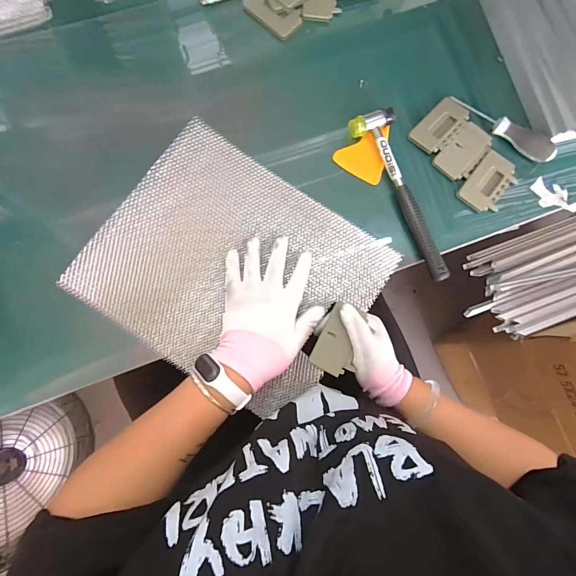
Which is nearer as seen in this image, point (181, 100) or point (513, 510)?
point (513, 510)

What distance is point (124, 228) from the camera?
1.376ft

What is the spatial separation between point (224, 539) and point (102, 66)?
2.301ft

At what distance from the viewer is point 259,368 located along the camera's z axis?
1.216 feet

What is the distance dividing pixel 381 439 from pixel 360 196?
904mm

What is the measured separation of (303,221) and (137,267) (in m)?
0.220

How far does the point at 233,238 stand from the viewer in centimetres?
44.2

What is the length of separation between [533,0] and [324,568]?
2.164ft

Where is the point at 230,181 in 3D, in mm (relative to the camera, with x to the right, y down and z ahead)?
(-76, -141, 449)

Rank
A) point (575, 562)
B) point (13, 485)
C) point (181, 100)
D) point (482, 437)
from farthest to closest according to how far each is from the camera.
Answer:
point (13, 485) → point (181, 100) → point (482, 437) → point (575, 562)

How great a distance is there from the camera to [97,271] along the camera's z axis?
411 millimetres

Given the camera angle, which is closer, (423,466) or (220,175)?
(423,466)

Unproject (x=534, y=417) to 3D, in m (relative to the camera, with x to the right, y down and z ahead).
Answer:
(0.468, 0.246, 0.643)

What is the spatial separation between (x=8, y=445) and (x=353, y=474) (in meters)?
0.935

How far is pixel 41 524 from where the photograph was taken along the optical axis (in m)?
0.301

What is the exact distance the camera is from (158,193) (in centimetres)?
43.2

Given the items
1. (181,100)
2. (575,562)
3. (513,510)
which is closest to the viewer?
(575,562)

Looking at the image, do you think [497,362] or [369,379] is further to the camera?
[497,362]

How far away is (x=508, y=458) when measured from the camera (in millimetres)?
354

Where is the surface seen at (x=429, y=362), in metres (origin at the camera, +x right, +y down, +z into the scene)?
(0.495, 0.260, 1.181)

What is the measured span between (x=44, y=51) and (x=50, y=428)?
2.825ft

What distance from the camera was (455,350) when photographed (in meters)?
1.098

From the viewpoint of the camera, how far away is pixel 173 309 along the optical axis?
1.406 ft
